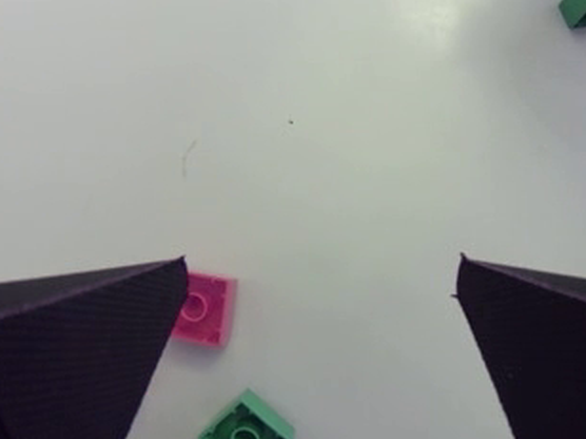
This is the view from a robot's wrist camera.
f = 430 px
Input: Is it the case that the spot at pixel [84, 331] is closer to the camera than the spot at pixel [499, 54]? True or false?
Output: True.
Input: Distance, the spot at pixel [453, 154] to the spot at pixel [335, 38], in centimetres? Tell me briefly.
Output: Somewhere around 9.0 cm.
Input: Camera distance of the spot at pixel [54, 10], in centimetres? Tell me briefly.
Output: The spot at pixel [54, 10] sits about 23.8 cm away.
